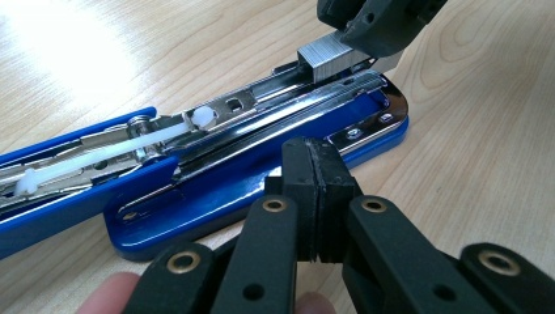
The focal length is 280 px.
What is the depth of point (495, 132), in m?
0.14
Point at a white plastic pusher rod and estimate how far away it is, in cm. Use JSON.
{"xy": [35, 177], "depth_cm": 8.0}
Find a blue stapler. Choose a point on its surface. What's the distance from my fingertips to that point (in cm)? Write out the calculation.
Where the fingertips would meet: at (303, 173), depth ~ 11.2 cm
Blue stapler: at (168, 173), depth ~ 9.2 cm
Ahead = object depth - fingertip depth = 9.2 - 11.2 = -2.0 cm
Right of the fingertips ~ -4.6 cm
Down from the fingertips ~ -0.1 cm
Distance = sqrt(ahead**2 + right**2 + down**2) = sqrt((-2.0)**2 + (-4.6)**2 + (-0.1)**2) = 5.0 cm
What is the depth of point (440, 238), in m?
0.11
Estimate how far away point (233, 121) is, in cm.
9.8
